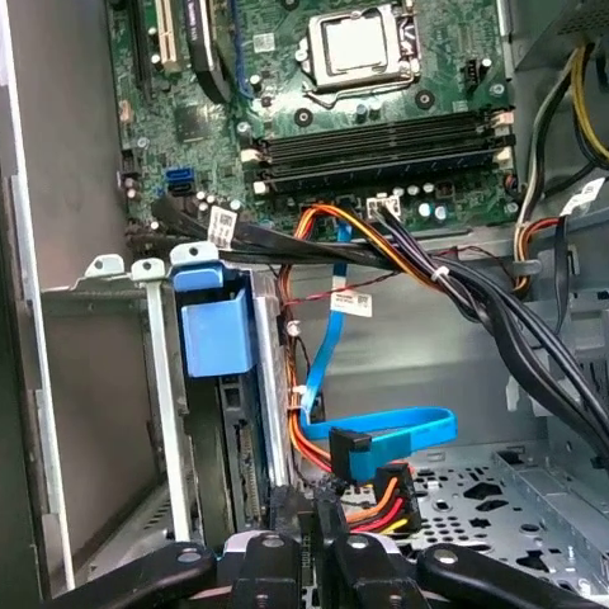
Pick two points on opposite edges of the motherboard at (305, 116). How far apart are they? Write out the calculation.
True size ≈ 23.9 cm
Opposite edges: (118, 116), (513, 116)
Size in pixels = 513 − 118 = 395 px
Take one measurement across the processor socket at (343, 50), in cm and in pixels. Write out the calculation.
True size ≈ 6.3 cm
Opposite edges: (298, 58), (400, 42)
Size in pixels = √((400 − 298)² + (58 − 42)²) = 103 px
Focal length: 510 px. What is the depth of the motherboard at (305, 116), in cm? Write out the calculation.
Depth = focal length × true size ÷ size in pixels = 510 × 23.9 ÷ 395 = 30.9 cm
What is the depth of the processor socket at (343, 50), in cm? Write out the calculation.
Depth = focal length × true size ÷ size in pixels = 510 × 6.3 ÷ 103 = 31.2 cm
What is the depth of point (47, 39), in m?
0.25
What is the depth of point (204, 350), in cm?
18.1
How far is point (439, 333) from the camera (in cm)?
32.6
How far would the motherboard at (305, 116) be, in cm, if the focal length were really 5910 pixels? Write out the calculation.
Depth = focal length × true size ÷ size in pixels = 5910 × 23.9 ÷ 395 = 357.6 cm
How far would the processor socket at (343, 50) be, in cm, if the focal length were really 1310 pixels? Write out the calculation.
Depth = focal length × true size ÷ size in pixels = 1310 × 6.3 ÷ 103 = 80.1 cm
